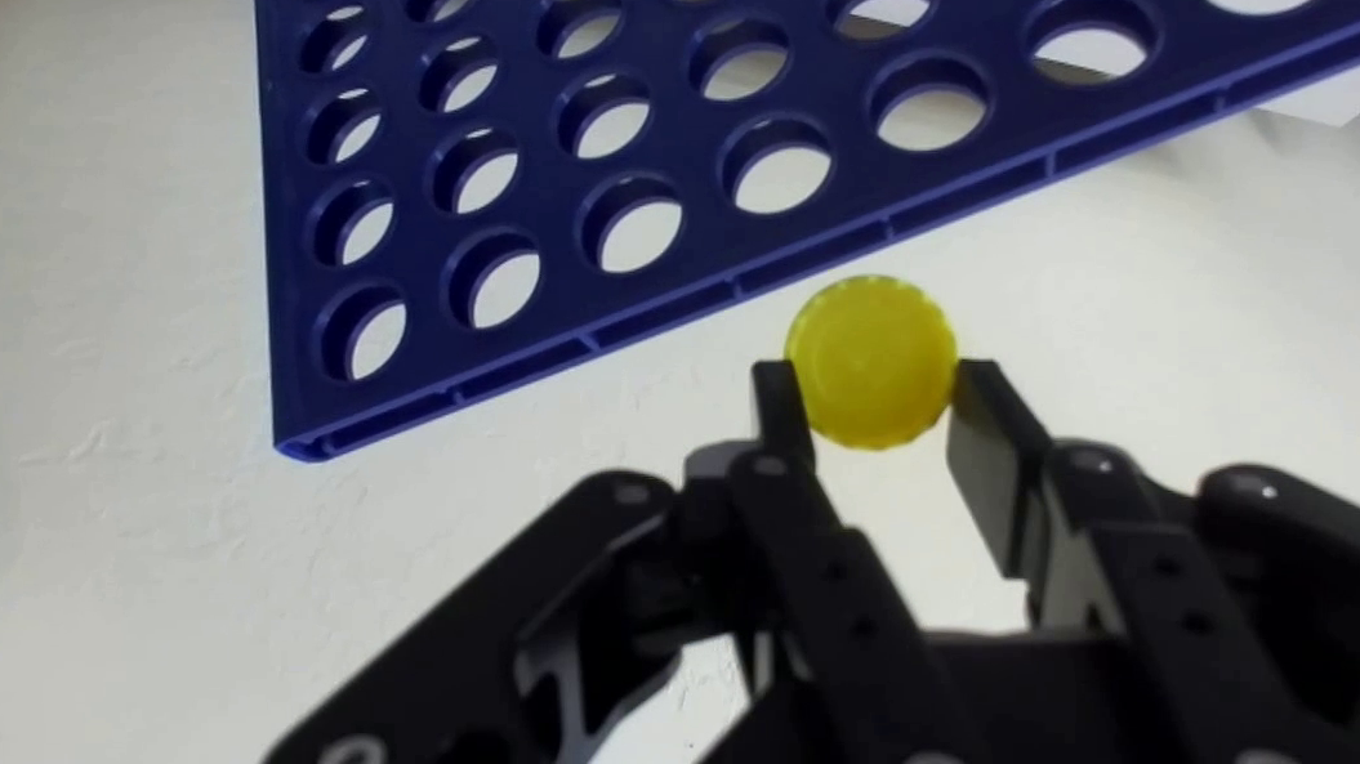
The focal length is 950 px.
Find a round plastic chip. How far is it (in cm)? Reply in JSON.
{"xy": [873, 343], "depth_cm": 16.7}
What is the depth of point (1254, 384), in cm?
65.7
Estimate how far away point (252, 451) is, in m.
0.307
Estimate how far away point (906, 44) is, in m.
0.205
